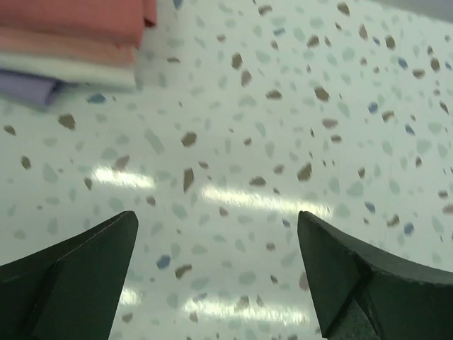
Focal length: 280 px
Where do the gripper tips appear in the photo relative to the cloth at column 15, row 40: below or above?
below
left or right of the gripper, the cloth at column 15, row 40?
left
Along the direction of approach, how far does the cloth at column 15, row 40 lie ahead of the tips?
about 15.1 cm
